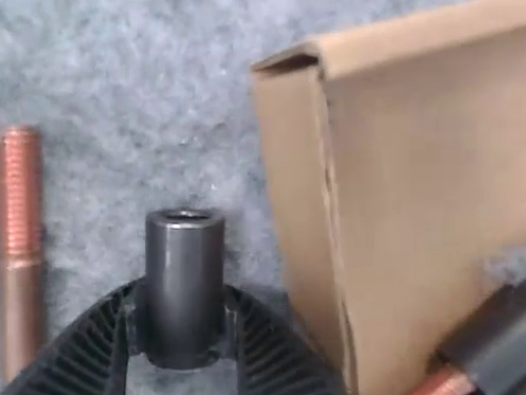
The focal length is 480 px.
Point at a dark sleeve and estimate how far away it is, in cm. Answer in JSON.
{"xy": [182, 285], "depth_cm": 11.5}
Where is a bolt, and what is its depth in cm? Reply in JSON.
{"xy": [19, 254], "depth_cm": 13.1}
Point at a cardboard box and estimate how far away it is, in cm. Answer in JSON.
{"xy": [376, 179], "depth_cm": 15.0}
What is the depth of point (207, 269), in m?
0.12
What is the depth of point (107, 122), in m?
0.14
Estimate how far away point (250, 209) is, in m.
0.15
